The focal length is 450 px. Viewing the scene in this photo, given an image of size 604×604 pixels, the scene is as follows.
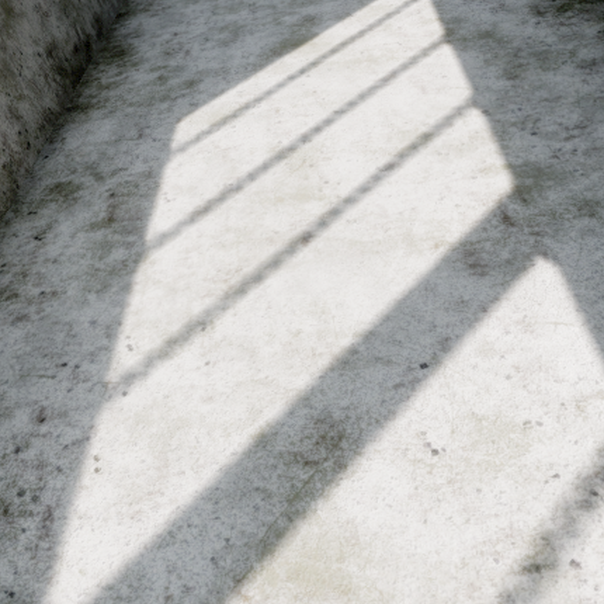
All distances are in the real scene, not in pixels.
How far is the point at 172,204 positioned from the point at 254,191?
40 centimetres

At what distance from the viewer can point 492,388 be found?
1.34 metres

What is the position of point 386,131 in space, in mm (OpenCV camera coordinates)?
(424, -840, 2260)

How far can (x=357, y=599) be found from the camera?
1069mm

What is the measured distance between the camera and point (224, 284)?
1.80 m

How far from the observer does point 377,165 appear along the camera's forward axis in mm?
2107

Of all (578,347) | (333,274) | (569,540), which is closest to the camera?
(569,540)

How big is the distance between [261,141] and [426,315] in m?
1.37

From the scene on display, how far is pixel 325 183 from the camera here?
2089mm

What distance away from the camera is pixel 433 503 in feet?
3.85

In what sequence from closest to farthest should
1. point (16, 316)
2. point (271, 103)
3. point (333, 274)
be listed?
point (333, 274)
point (16, 316)
point (271, 103)

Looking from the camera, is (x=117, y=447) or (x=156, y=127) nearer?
(x=117, y=447)

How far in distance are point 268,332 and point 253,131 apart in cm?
133

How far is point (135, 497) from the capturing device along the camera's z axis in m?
1.32

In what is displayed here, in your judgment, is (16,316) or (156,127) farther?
(156,127)

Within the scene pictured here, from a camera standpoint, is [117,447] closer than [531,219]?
Yes

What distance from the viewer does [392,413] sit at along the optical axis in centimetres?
135

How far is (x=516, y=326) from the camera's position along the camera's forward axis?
4.80ft

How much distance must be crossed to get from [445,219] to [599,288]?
602 mm

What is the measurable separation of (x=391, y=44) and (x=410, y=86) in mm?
528

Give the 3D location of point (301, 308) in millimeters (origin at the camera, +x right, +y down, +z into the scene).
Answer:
(0, 27, 1661)

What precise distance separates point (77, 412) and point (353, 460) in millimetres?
957

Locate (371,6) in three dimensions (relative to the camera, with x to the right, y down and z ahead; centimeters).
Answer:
(49, -204, 320)
